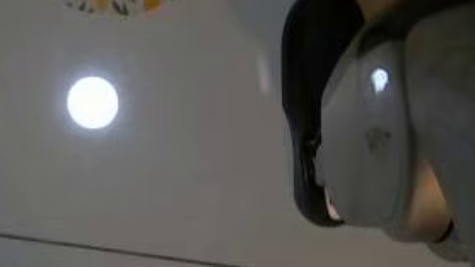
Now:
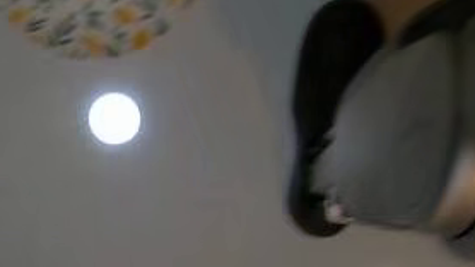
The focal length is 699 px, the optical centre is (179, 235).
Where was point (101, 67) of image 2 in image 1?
[107, 24]
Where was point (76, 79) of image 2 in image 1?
[79, 33]
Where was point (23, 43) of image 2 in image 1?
out of view
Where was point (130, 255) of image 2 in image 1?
[112, 221]
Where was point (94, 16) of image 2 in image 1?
out of view
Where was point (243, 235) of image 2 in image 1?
[228, 213]
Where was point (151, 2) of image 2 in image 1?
out of view
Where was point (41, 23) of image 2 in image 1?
out of view
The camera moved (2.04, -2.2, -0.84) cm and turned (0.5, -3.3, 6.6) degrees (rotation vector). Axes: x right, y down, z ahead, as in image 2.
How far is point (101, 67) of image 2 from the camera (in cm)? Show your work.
Match in image 1: (107, 24)
Lens distortion: small
Corrected for the turn = (107, 24) rotated by (-0.5, 3.3, -6.6) degrees = (124, 39)
Shift in y = 39 - 67 = -28 px
Pixels from centre = 39 - 235 = -196 px
Depth = (focal length * move down - pixels from centre * move ahead) / shift = (699 * (-2.2) - (-196) * (-0.84)) / (-28) = (-1537.8 - 164.64) / (-28) = -1702.44 / (-28) = 60.8 cm
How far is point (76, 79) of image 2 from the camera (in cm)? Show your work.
Match in image 1: (79, 33)
Lens distortion: small
Corrected for the turn = (79, 33) rotated by (-0.5, 3.3, -6.6) degrees = (98, 51)
Shift in y = 51 - 79 = -28 px
Pixels from centre = 51 - 235 = -184 px
Depth = (focal length * move down - pixels from centre * move ahead) / shift = (699 * (-2.2) - (-184) * (-0.84)) / (-28) = (-1537.8 - 154.56) / (-28) = -1692.36 / (-28) = 60.4 cm
